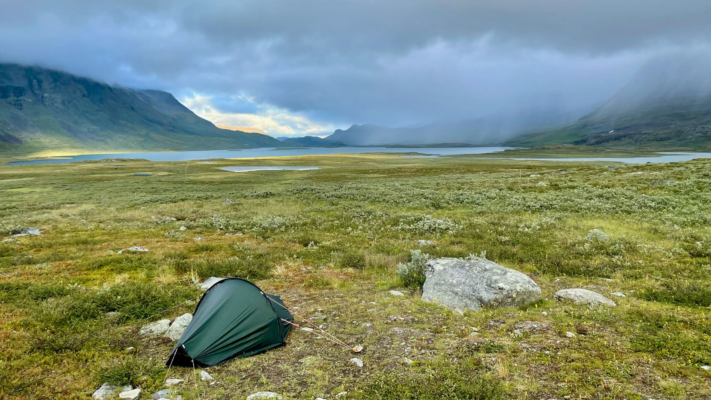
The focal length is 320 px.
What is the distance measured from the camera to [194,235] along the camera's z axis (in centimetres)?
2314

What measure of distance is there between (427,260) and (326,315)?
18.1ft

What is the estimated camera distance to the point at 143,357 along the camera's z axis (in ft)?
26.6

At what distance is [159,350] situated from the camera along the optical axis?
27.9ft

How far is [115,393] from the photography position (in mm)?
6629

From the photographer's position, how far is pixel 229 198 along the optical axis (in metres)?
41.9

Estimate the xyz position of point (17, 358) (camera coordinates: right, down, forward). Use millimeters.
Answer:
(-7723, 3623, 7398)

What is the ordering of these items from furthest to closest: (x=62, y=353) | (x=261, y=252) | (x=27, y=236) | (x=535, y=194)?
(x=535, y=194) > (x=27, y=236) > (x=261, y=252) > (x=62, y=353)

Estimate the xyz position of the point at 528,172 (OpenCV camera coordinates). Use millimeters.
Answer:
(32220, -5146, 60438)

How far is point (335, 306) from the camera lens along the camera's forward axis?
36.5ft

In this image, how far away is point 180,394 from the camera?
268 inches

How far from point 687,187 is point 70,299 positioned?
41283mm

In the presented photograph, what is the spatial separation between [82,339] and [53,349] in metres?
0.56

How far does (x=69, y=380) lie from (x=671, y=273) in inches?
713

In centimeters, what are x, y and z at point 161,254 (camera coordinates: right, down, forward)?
(-1038, 292, 1731)

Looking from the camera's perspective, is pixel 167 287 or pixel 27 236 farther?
pixel 27 236

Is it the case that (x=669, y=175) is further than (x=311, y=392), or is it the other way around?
(x=669, y=175)

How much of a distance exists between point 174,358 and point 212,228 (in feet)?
62.3

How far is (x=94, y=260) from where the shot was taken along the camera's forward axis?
15.7m

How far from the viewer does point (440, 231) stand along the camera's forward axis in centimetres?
2083

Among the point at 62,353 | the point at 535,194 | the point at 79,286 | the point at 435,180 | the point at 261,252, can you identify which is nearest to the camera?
the point at 62,353

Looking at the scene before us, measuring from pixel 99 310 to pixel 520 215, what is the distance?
2481 cm

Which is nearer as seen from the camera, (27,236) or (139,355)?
(139,355)
